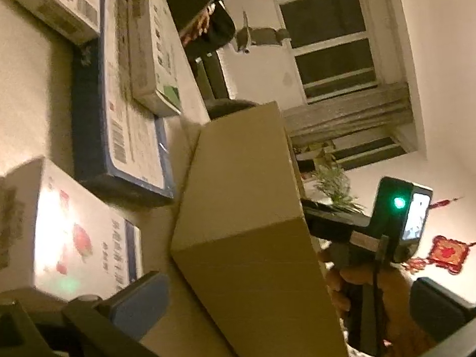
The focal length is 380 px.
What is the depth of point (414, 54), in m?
3.672
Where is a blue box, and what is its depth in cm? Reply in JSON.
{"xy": [119, 141], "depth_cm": 21.5}
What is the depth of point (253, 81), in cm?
466.1
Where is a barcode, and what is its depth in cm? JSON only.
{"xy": [85, 9], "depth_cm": 19.2}
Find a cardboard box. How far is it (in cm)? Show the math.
Location: (243, 249)
Edges: (181, 271), (310, 236)
Size in the image = sqrt((310 - 181)^2 + (271 - 236)^2) = 134 px
Real size ≈ 11.0 cm
Distance from the camera = focal length * real size / size in the image = 380 * 11.0 / 134 = 31.2 cm
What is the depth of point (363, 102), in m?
4.989
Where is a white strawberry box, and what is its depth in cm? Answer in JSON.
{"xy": [60, 247], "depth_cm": 12.8}
